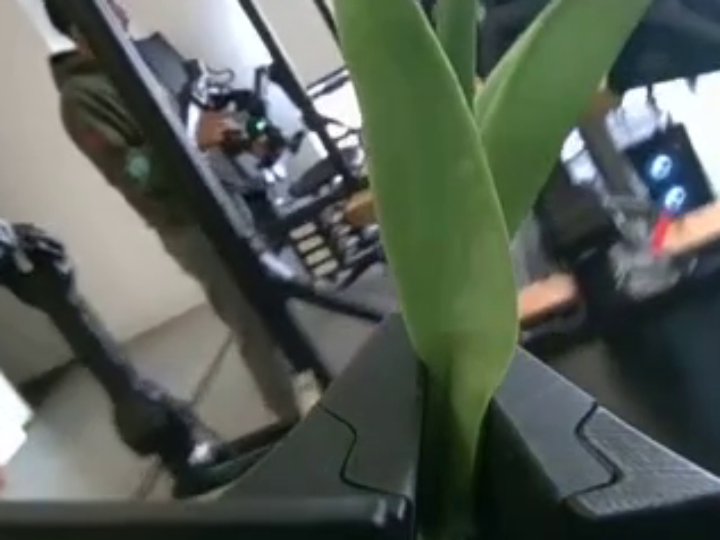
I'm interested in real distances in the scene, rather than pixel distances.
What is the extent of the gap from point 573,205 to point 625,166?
115.7 cm

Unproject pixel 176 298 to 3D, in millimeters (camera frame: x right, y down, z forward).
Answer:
(-1174, 174, 4763)

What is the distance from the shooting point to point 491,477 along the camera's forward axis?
0.079 meters

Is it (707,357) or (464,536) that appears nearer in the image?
(464,536)

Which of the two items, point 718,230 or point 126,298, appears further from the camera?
point 126,298

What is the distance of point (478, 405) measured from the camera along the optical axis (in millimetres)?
82

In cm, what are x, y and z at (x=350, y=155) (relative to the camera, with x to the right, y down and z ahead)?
(-2.6, -33.6, 213.5)

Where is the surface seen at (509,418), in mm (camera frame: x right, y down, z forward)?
(15, 14, 73)

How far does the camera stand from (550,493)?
61 mm

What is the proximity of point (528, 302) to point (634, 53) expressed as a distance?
24.94 inches

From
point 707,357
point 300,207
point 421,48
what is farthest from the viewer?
point 300,207

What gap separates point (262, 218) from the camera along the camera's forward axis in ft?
6.924

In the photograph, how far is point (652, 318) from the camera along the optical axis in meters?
0.825

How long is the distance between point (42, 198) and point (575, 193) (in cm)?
442.5

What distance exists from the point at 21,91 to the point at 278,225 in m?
3.124

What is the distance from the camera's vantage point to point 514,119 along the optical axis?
0.315ft

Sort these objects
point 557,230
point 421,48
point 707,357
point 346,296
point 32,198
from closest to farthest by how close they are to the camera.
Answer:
point 421,48 < point 707,357 < point 557,230 < point 346,296 < point 32,198

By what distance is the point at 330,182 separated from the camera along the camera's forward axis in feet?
6.883

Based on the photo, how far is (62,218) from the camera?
465.4 centimetres

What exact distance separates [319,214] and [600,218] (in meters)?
1.290

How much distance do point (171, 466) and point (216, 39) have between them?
368.7 cm

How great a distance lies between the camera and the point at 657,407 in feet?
2.307

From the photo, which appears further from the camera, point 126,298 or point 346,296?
point 126,298
